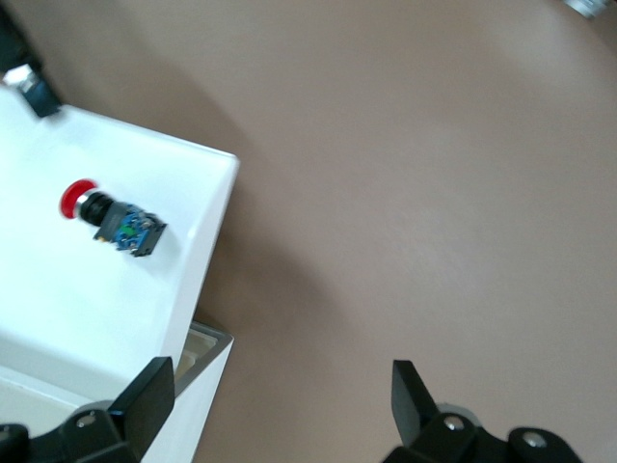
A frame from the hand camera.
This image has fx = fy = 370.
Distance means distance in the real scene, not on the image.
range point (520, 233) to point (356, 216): 19.7 centimeters
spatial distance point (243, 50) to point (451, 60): 25.9 centimeters
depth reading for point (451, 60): 44.9 centimeters
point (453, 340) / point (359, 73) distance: 34.7 centimeters
